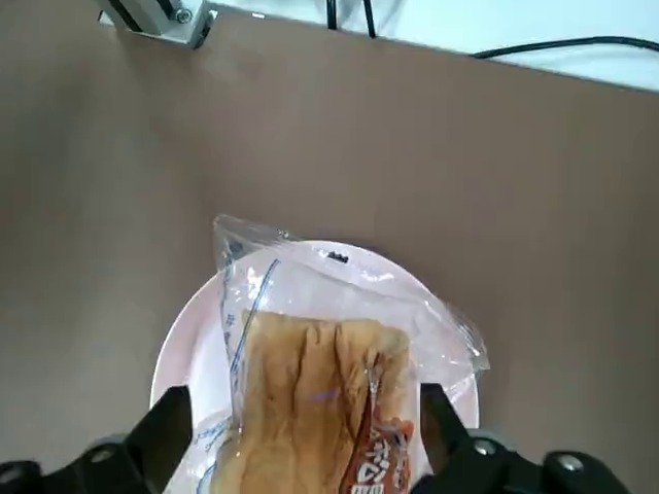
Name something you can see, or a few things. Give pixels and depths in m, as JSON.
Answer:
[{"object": "white plate", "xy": [191, 351], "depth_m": 0.243}]

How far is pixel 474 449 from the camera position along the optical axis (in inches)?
3.80

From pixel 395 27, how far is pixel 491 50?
6.9 cm

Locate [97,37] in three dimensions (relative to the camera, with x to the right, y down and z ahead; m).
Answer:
(-0.176, -0.159, 0.298)

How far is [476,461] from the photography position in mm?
92

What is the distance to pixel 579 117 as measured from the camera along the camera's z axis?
0.263 m

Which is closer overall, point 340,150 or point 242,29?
point 340,150

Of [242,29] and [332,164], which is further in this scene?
[242,29]

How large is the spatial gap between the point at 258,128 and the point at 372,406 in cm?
19.7

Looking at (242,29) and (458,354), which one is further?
(242,29)

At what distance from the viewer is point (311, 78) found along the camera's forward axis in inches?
11.03

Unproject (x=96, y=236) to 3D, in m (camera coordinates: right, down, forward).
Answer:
(-0.158, -0.008, 0.267)

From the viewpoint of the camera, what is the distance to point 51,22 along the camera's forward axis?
303mm

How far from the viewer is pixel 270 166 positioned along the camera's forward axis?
0.269 metres

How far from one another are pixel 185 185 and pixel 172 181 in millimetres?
10

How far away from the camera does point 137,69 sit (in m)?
0.290

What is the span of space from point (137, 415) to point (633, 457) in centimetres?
28.9

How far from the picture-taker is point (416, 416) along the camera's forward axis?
22.4 centimetres
